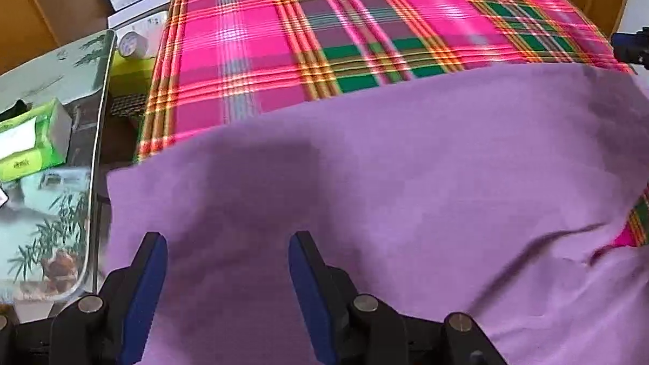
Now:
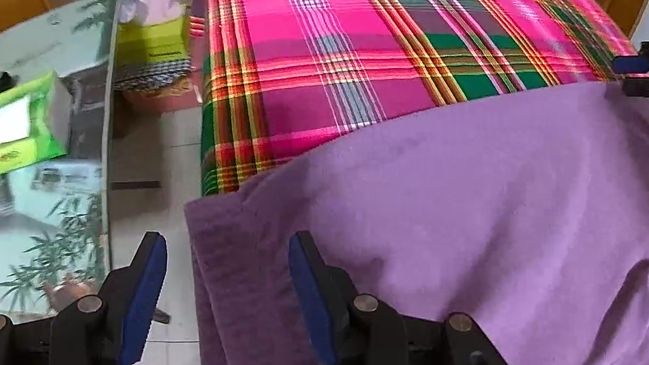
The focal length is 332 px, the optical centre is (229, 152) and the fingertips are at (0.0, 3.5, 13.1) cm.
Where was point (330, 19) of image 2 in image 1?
[243, 47]
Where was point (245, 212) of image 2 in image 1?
[150, 194]
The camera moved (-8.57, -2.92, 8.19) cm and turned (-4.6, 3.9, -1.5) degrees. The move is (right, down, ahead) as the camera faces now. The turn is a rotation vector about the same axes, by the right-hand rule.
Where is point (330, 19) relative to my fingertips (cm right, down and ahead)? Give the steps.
In image 1: (243, 47)
Lens distortion: too large to triangulate
Depth by eye: about 24.3 cm
Right of the camera: about 8.1 cm
Down from the camera: about -10.7 cm
Offset = (right, down, depth) - fingertips = (8.1, -10.7, 24.3) - (0.0, 3.5, 13.1) = (8.1, -14.2, 11.2) cm
Between the fingers? no
